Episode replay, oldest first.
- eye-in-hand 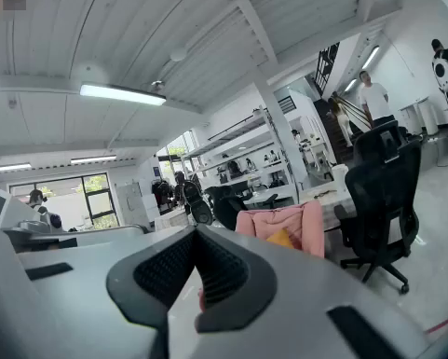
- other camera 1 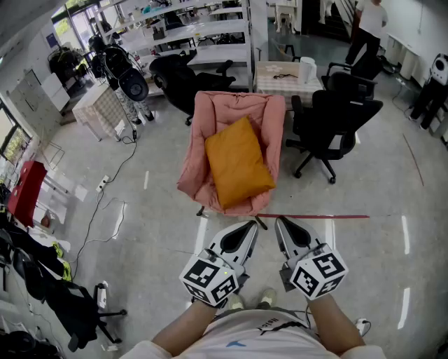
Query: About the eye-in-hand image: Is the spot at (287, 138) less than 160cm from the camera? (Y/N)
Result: N
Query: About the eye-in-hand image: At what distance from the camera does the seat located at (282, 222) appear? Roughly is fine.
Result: 95cm
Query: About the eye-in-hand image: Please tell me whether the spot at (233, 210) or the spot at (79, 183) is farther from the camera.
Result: the spot at (79, 183)
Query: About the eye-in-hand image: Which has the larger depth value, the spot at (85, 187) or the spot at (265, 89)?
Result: the spot at (85, 187)
